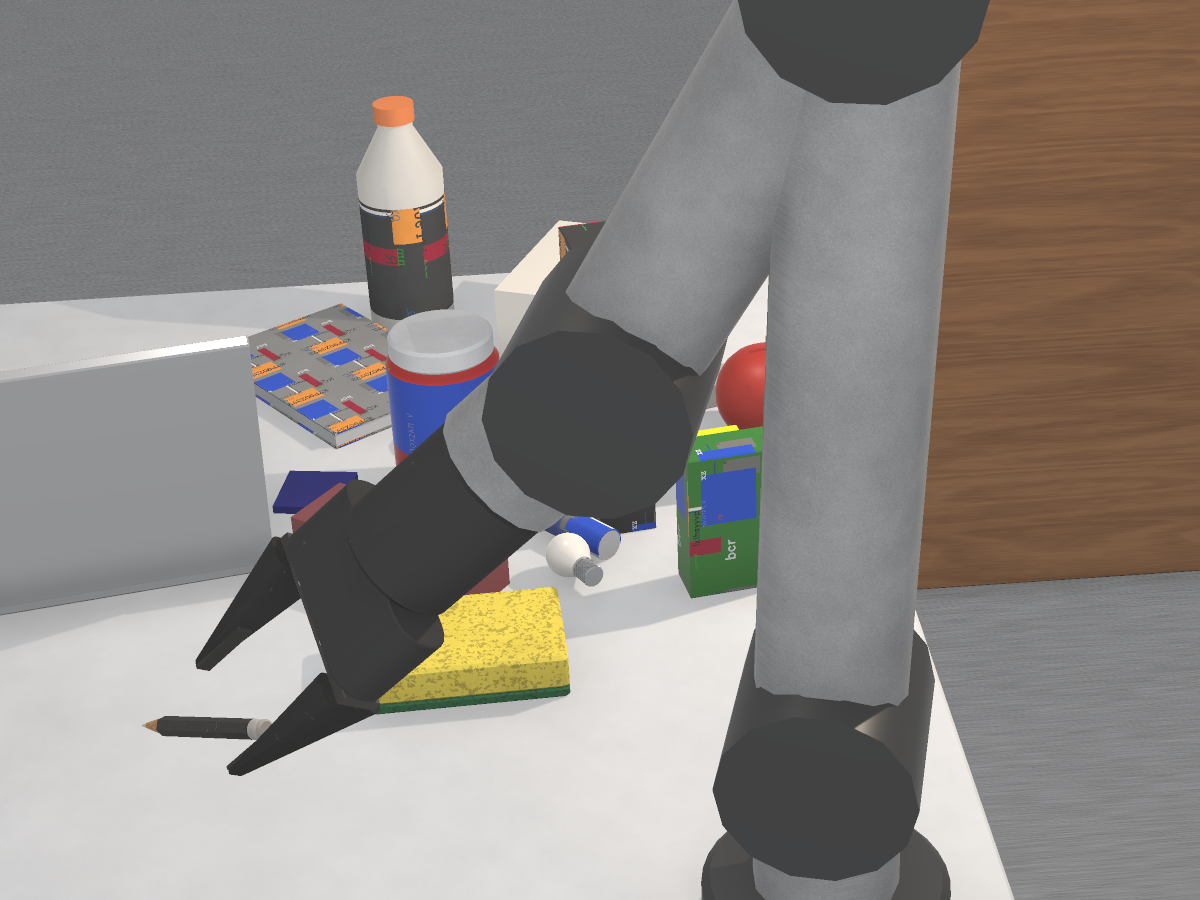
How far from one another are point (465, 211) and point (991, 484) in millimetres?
1571

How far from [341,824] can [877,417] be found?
0.412m

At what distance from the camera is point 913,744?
0.884 m

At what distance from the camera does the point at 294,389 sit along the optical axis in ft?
4.830

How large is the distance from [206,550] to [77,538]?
0.263ft

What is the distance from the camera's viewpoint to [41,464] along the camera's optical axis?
1.153 m

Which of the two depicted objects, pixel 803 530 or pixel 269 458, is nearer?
pixel 803 530

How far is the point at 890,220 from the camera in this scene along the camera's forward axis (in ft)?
2.510

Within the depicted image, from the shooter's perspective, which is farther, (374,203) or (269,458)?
(374,203)

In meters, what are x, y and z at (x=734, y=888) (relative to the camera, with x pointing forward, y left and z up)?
(0.960, -0.063, -0.205)

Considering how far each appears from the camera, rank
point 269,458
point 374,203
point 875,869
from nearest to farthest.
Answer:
point 875,869 → point 269,458 → point 374,203

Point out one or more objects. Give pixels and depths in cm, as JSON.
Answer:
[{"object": "bottle", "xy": [403, 218], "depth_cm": 151.7}, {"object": "book", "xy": [325, 374], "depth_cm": 149.1}]

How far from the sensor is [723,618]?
121.7 centimetres

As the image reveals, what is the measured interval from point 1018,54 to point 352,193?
75.90 inches

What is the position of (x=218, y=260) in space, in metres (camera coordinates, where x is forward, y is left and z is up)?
(3.779, 0.703, 0.349)

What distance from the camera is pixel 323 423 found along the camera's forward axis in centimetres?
142.5

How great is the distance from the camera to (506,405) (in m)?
0.850

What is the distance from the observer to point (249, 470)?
3.947ft
